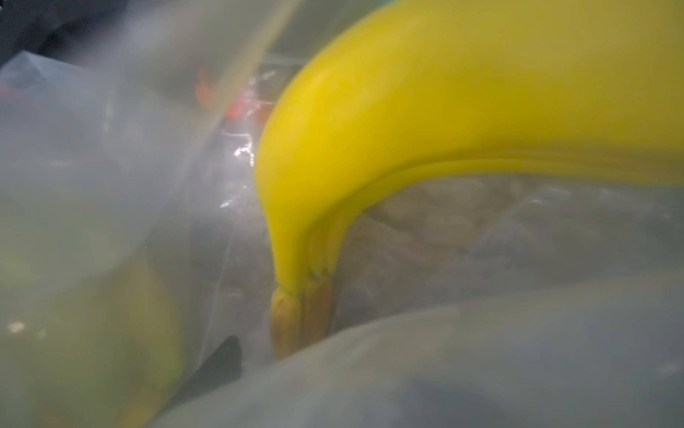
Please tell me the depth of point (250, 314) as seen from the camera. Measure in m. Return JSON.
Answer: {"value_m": 0.14}
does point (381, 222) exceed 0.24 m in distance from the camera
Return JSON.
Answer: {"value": false}
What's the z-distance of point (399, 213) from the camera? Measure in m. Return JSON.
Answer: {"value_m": 0.14}
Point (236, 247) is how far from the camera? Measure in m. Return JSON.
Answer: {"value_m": 0.15}
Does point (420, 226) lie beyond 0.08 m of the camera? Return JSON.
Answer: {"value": true}
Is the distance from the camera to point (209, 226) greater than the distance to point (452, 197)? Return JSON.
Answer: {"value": true}
